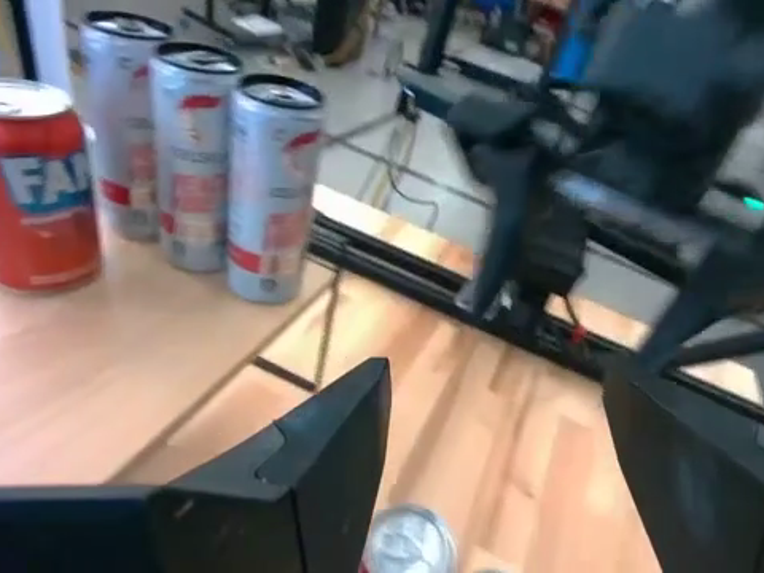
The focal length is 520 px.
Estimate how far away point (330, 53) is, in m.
4.04
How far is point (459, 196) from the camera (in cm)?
288.1
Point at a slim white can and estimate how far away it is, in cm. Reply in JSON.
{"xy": [279, 104], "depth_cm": 30.9}
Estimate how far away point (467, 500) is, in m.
0.47
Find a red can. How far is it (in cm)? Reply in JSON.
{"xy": [10, 120], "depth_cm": 27.5}
